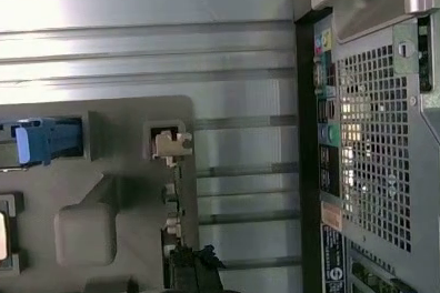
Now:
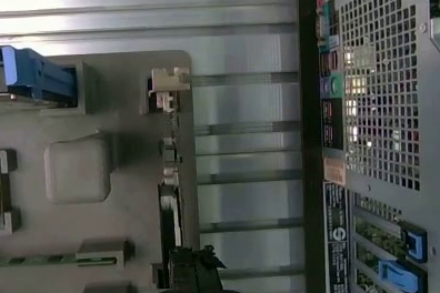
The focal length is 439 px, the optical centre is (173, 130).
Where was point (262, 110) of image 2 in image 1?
[262, 152]
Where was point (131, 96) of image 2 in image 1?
[134, 140]
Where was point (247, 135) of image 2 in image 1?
[247, 177]
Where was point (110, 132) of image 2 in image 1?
[114, 176]
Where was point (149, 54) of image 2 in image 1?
[152, 100]
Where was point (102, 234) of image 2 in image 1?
[107, 274]
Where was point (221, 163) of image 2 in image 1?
[222, 204]
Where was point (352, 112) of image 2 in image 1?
[348, 162]
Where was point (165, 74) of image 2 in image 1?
[168, 140]
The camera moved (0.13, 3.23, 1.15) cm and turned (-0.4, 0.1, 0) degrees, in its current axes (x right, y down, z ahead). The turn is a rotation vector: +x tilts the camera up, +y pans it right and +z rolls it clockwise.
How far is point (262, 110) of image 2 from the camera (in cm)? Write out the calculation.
Same point in image 1: (262, 152)
Lens distortion: small
With the camera's turn undone = (262, 152) rotated by (0.4, -0.1, 0) degrees = (261, 149)
Disparity in y = 149 − 110 = 39 px
Pixels from centre = 149 − 130 = 19 px
Depth = (focal length × move down − pixels from centre × move ahead) ÷ disparity = (439 × 3.23 − 19 × 1.15) ÷ 39 = (1417.97 − 21.85) ÷ 39 = 1396.12 ÷ 39 = 35.8 cm
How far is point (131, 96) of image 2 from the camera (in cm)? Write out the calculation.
Same point in image 1: (134, 140)
Lens distortion: small
With the camera's turn undone = (134, 140) rotated by (0.4, -0.1, 0) degrees = (133, 137)
Disparity in y = 137 − 96 = 41 px
Pixels from centre = 137 − 130 = 7 px
Depth = (focal length × move down − pixels from centre × move ahead) ÷ disparity = (439 × 3.23 − 7 × 1.15) ÷ 41 = (1417.97 − 8.05) ÷ 41 = 1409.92 ÷ 41 = 34.4 cm
